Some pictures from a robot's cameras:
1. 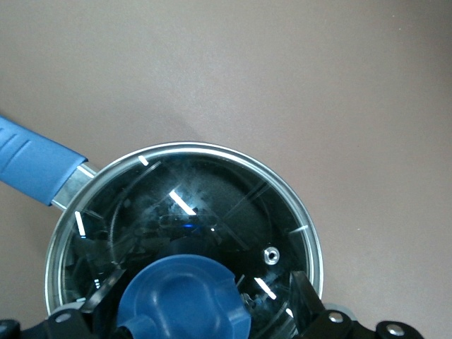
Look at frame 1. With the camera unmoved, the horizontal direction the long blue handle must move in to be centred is right.
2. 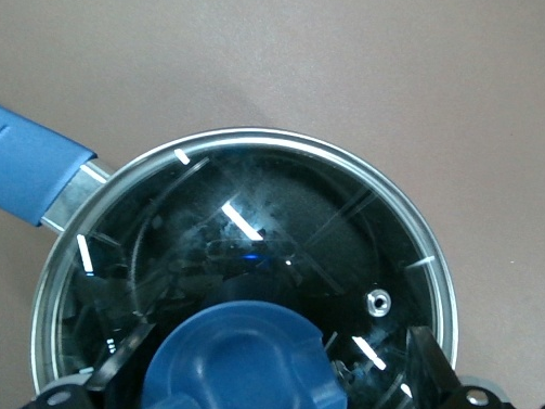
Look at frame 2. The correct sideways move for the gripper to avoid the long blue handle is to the right.
